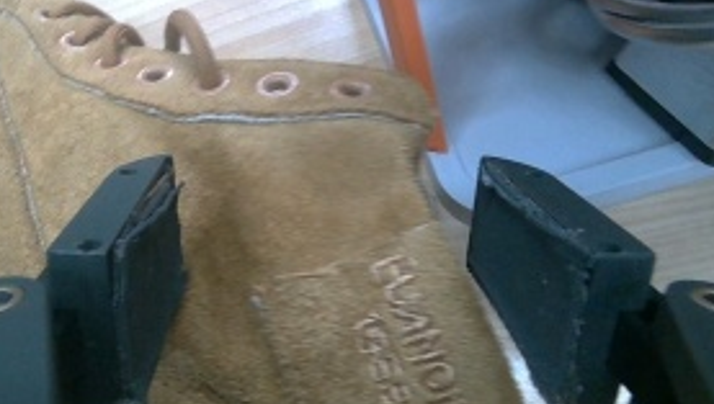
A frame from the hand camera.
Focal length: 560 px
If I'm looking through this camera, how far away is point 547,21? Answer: About 21.8 cm.
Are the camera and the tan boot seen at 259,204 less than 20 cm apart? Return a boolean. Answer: True
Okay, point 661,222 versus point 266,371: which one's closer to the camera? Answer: Point 266,371.
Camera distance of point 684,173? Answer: About 18.5 cm.
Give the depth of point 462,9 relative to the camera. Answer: About 22.6 cm.
